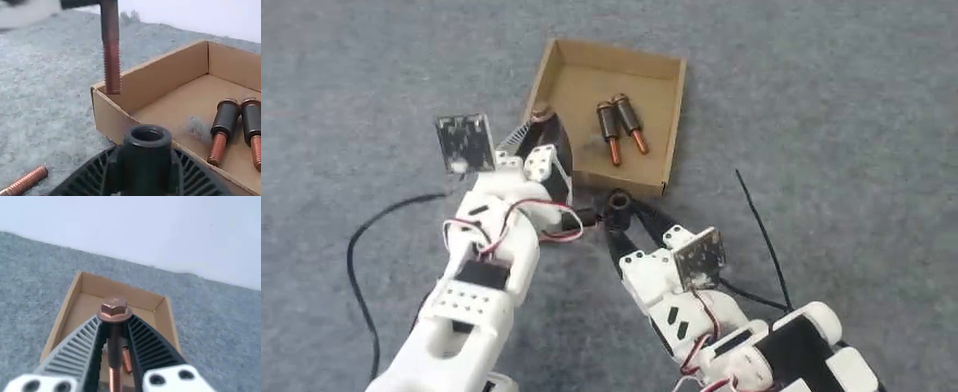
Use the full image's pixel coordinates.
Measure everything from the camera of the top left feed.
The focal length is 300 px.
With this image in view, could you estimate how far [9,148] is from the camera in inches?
9.73

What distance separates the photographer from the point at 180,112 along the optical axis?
0.264 metres

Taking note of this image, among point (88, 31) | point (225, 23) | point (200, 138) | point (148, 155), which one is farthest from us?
point (88, 31)

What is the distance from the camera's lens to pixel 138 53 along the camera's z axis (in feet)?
1.282

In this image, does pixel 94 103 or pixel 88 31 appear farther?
pixel 88 31

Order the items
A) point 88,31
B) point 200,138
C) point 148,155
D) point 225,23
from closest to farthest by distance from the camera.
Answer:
point 148,155 < point 200,138 < point 225,23 < point 88,31

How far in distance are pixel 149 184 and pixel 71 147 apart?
140 millimetres

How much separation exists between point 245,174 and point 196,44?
14.3 cm

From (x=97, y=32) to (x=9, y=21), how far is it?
1.280 feet

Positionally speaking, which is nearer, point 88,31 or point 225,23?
point 225,23

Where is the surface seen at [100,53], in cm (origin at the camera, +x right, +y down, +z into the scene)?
(-3.9, -5.7, 39.9)

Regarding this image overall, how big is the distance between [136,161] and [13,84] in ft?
0.883

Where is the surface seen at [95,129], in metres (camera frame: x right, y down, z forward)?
(-0.029, 0.027, 0.257)

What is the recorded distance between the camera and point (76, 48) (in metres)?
0.422

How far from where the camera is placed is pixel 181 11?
456 mm

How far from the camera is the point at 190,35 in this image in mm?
440

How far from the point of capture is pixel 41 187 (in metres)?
0.208

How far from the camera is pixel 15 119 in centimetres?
28.2

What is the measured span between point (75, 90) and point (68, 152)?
0.313ft

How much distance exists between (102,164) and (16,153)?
0.501 feet

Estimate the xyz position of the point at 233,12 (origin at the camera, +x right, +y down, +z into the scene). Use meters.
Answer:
(0.143, -0.119, 0.407)

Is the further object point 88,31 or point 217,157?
point 88,31

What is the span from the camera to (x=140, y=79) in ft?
0.837
